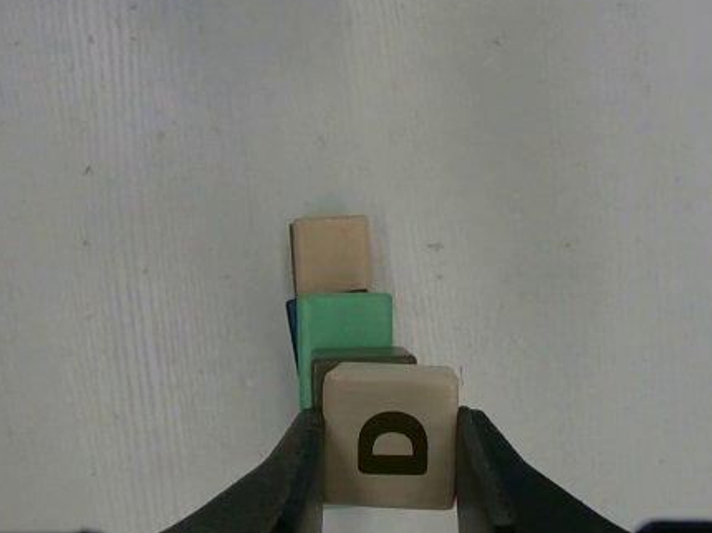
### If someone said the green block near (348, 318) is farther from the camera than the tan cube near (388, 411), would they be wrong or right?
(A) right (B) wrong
A

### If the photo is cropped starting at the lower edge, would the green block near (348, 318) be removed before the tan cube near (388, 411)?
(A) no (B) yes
A

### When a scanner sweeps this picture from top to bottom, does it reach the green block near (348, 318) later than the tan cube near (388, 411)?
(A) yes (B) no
B

